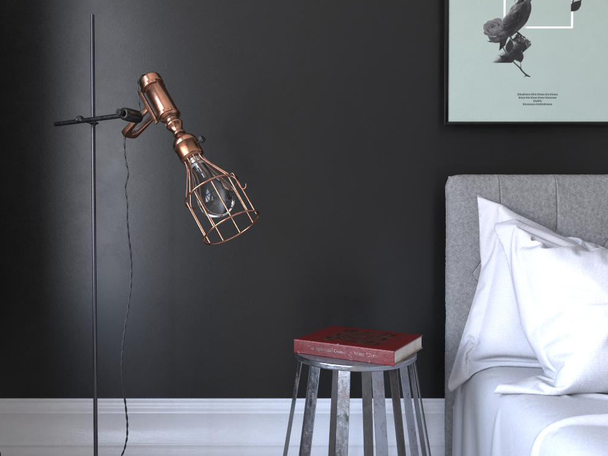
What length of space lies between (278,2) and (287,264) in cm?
114

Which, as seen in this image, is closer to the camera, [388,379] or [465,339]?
[465,339]

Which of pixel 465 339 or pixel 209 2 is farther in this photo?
pixel 209 2

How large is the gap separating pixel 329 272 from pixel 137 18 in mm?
1388

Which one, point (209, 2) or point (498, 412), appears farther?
point (209, 2)

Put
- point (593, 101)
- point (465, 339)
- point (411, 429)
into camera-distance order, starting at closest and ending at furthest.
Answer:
1. point (411, 429)
2. point (465, 339)
3. point (593, 101)

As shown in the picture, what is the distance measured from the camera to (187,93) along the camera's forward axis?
234cm

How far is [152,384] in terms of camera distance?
7.70 ft

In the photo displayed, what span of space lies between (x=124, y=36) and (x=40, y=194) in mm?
782

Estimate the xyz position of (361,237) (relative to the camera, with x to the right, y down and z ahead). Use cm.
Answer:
(25, 4, 234)

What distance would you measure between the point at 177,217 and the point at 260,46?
83 cm

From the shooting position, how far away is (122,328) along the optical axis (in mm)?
2347

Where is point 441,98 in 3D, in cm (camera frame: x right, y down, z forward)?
(60, -56, 234)

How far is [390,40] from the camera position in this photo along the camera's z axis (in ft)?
7.68

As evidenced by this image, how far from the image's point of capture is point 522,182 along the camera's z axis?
2187 mm

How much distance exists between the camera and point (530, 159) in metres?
2.34

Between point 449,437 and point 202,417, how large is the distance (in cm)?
105

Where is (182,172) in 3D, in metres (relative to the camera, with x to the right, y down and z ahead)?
(-0.53, -0.24, 2.34)

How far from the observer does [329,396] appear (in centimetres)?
235

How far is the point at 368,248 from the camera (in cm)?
234

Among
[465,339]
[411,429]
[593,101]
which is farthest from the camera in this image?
[593,101]

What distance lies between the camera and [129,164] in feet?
7.69

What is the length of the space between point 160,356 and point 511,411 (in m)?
1.47
